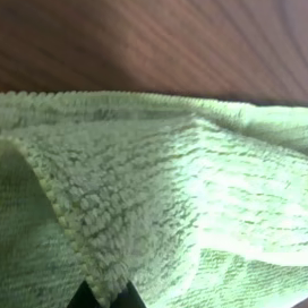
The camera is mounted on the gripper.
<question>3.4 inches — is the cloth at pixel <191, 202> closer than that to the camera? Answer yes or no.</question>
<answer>no</answer>
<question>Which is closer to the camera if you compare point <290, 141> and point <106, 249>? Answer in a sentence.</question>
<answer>Point <106, 249> is nearer.</answer>
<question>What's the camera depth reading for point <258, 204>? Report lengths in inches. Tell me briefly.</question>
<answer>6.9 inches or so.</answer>
